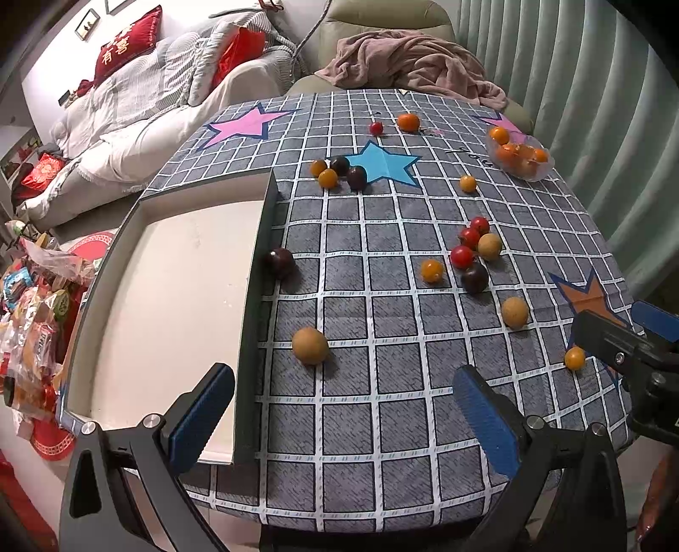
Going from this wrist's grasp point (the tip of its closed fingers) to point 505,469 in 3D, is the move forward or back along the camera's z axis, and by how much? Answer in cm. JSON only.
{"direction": "back", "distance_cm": 7.7}

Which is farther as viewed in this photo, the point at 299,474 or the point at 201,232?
the point at 201,232

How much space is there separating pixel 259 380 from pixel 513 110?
45.05 inches

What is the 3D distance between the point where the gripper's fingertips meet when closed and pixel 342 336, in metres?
0.07

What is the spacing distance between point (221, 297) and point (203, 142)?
394 mm

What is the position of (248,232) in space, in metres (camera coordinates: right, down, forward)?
(-0.099, -0.061, 0.257)

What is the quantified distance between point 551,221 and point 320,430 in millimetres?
370

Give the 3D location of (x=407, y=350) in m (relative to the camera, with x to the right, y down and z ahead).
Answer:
(0.049, 0.045, 0.190)

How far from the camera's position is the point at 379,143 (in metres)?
0.35

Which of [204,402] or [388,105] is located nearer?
[204,402]

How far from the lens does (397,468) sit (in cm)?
14.3

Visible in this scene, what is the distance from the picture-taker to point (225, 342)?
19.5 centimetres

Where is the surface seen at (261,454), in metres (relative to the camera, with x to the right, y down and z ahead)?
(-0.057, 0.115, 0.150)

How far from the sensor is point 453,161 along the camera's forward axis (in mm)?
327

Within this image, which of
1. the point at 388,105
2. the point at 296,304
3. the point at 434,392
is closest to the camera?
the point at 434,392

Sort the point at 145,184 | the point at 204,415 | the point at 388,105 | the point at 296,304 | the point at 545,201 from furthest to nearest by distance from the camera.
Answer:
the point at 145,184, the point at 388,105, the point at 545,201, the point at 296,304, the point at 204,415

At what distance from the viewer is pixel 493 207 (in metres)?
0.27

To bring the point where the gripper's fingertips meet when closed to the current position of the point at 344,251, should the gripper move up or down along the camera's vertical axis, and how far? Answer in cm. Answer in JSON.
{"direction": "up", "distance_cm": 7.1}

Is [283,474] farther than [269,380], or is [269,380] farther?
[269,380]

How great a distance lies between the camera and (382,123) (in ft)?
1.31

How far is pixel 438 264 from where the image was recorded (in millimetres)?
212

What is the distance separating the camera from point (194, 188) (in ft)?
0.90

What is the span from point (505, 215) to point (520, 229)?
0.03 m

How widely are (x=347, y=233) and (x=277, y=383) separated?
0.502 feet

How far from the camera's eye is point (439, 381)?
0.576 feet

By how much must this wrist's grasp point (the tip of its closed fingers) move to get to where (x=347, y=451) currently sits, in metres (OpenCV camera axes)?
(0.004, 0.073, 0.022)

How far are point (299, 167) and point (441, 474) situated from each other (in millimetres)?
366
